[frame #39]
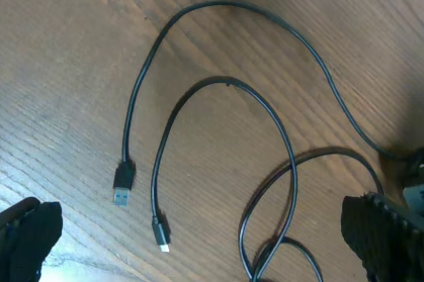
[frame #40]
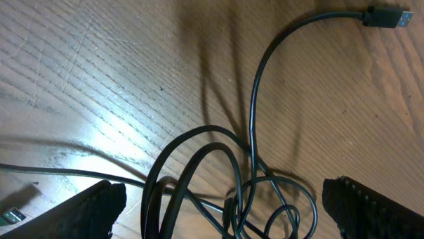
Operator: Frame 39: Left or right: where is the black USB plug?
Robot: left
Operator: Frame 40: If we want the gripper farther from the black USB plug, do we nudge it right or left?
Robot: left
